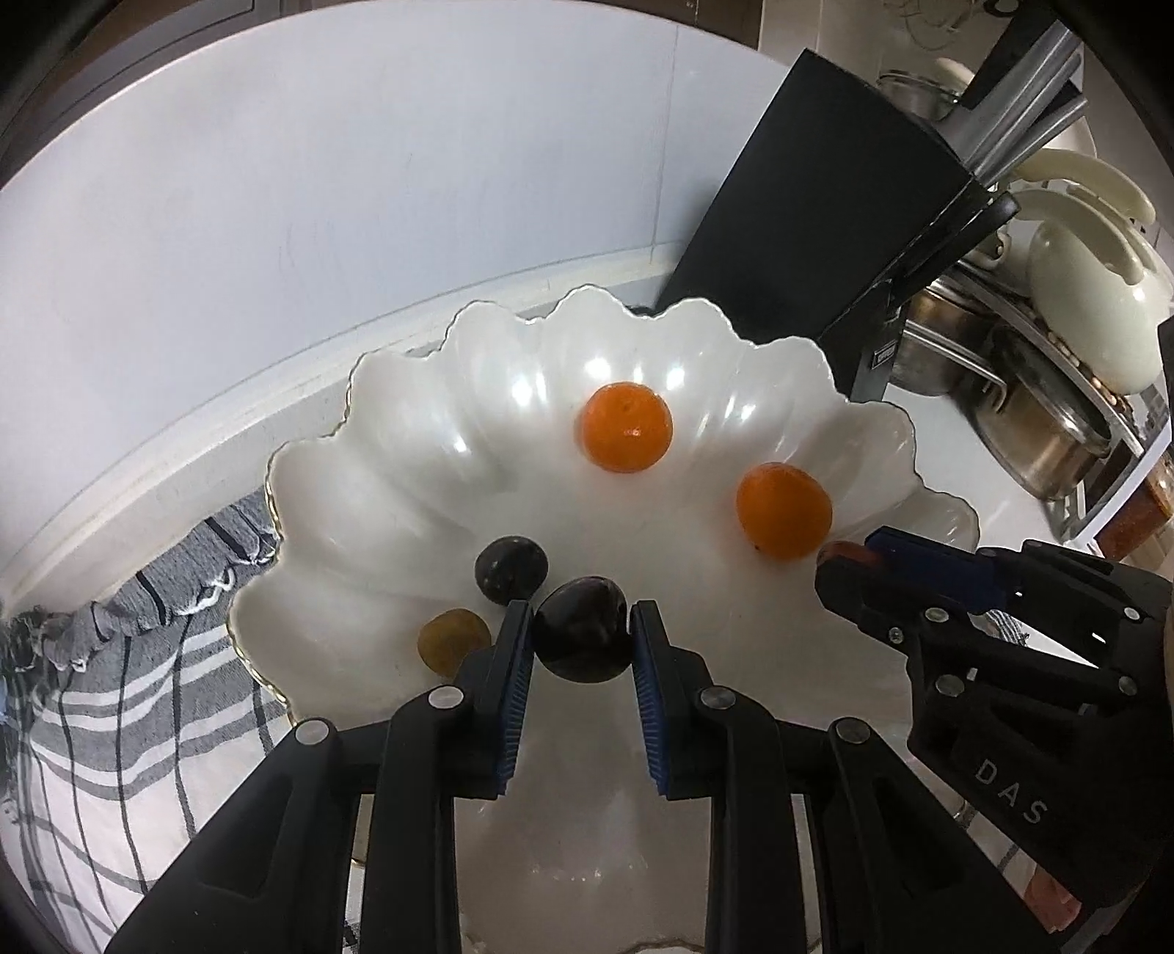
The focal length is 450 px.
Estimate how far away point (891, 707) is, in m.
0.128
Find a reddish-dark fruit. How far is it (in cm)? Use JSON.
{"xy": [580, 624], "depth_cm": 11.0}
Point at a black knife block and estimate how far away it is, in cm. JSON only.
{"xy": [841, 194], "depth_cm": 15.5}
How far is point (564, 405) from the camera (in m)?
0.232
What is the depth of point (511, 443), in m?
0.223
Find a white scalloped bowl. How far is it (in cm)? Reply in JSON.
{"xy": [454, 452], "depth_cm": 20.9}
